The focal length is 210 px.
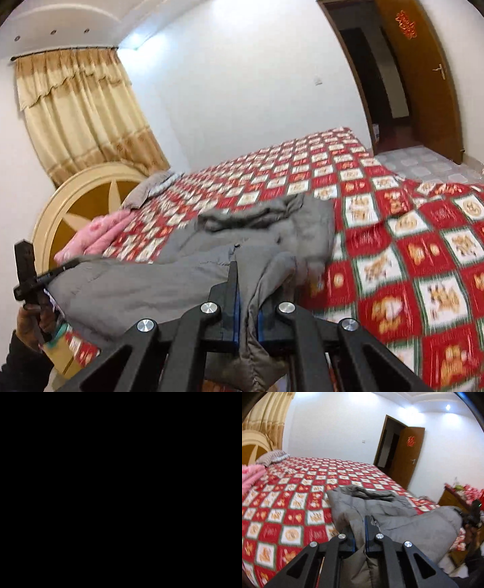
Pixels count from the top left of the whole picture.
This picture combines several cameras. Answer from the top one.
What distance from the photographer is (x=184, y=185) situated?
1.562 meters

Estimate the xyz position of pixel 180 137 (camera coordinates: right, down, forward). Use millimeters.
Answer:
(-868, -837, 2757)

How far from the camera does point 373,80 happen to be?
2783 mm

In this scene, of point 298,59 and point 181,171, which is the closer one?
point 298,59

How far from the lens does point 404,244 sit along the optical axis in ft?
0.892

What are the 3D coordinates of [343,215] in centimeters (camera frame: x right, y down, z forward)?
(23.9, 4.4, 44.7)

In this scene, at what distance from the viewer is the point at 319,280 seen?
1.030ft

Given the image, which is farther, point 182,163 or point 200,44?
point 182,163

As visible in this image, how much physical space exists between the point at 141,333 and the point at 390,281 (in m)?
0.324

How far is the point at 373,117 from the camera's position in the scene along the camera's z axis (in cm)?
308.4

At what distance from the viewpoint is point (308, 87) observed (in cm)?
205.6

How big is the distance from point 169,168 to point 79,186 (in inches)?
47.37

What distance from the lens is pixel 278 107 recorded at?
2255 mm

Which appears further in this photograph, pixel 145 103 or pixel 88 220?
pixel 145 103

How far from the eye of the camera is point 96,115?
1576 mm

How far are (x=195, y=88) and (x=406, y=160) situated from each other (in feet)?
8.812

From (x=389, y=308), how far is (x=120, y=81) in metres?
2.818
